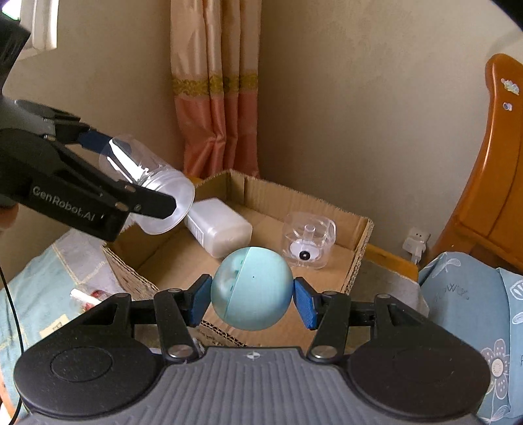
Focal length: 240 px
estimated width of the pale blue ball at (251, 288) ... 4.5 cm
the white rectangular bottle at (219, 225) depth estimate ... 31.3 cm
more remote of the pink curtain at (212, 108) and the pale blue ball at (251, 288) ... the pink curtain
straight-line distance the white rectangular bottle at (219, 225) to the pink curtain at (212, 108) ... 43.5 cm
